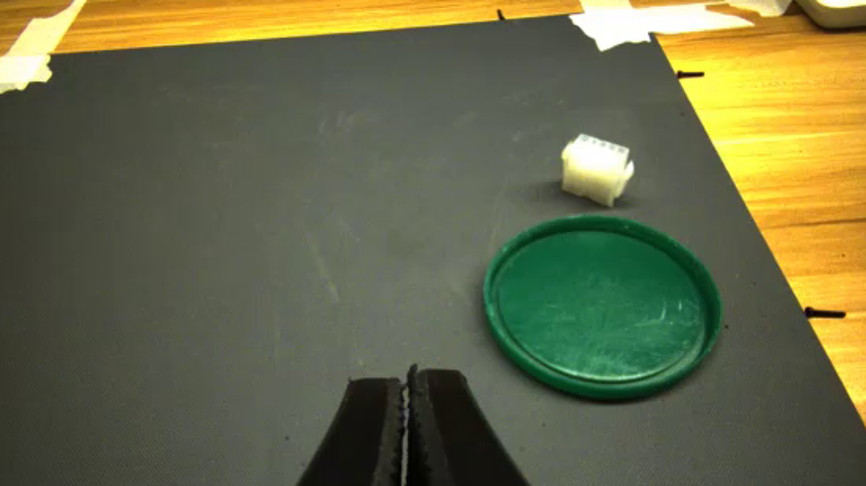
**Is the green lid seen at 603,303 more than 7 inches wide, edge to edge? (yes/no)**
no

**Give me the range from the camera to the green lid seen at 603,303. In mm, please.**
335 millimeters

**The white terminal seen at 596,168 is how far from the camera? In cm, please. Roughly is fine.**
37 centimeters

